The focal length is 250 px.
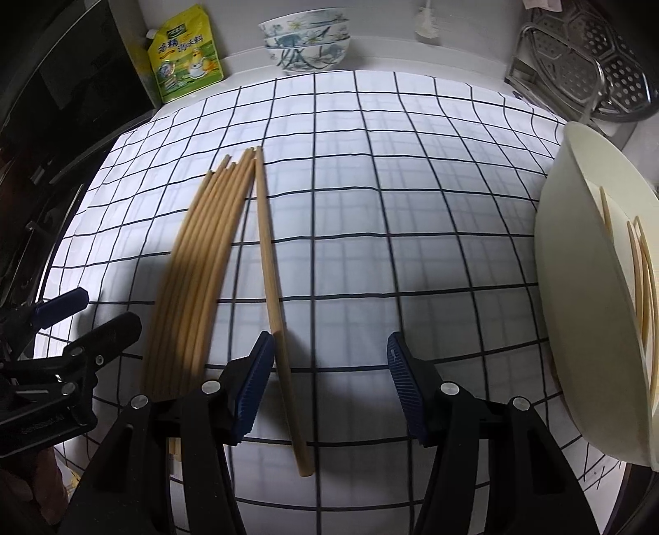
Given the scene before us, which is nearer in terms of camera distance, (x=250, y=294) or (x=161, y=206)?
(x=250, y=294)

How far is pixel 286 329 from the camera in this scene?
131 millimetres

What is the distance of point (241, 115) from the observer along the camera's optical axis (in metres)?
0.223

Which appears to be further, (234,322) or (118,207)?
(118,207)

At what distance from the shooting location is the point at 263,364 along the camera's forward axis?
9.8 centimetres

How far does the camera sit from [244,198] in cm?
17.0

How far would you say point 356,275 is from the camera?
0.142 m

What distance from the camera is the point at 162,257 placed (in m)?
0.157

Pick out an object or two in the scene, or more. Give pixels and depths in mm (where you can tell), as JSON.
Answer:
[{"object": "holder", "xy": [577, 288]}, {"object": "cloth", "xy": [412, 206], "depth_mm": 160}, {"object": "stick", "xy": [272, 264], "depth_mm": 147}]

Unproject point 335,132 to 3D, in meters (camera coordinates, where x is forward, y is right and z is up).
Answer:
(0.198, 0.004, 0.132)

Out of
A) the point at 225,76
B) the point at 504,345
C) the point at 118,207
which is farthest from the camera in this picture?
the point at 225,76

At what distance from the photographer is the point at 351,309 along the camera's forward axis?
13.4cm

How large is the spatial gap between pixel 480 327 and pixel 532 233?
9.8cm

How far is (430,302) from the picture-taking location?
133mm

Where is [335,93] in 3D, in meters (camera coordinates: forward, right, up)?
(0.223, 0.005, 0.207)

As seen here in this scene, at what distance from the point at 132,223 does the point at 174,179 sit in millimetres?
57

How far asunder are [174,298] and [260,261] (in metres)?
0.063

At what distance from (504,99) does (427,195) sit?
225 mm
